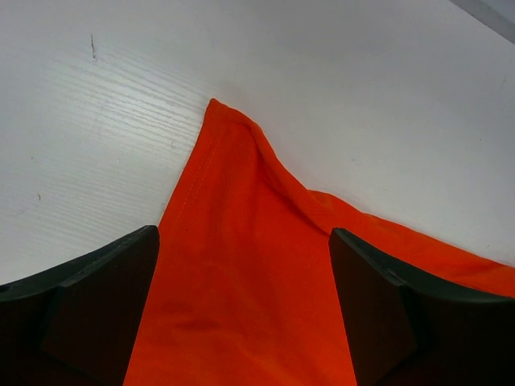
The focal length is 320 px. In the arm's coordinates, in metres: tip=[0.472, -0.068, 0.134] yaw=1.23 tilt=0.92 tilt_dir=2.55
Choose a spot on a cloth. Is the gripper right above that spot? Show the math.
Cloth: at (242, 309)
Where the gripper would land: (205, 218)
Error right in the picture ≈ 0.031 m
Error up in the picture ≈ -0.077 m
Picture right, in the arm's axes = (cos(yaw), sin(yaw)) = (cos(1.23), sin(1.23)) = (0.334, 0.942)
Picture up, in the arm's axes = (-sin(yaw), cos(yaw)) = (-0.942, 0.334)
Move = error right * picture right + error up * picture up = 0.031 * (0.334, 0.942) + (-0.077) * (-0.942, 0.334) = (0.083, 0.003) m
Goal = tip + move = (0.472, -0.068) + (0.083, 0.003) = (0.555, -0.065) m
Length of the move = sqrt(0.083^2 + 0.003^2) = 0.083 m
Lined up (within 0.02 m)? 0.083 >= 0.02, so no
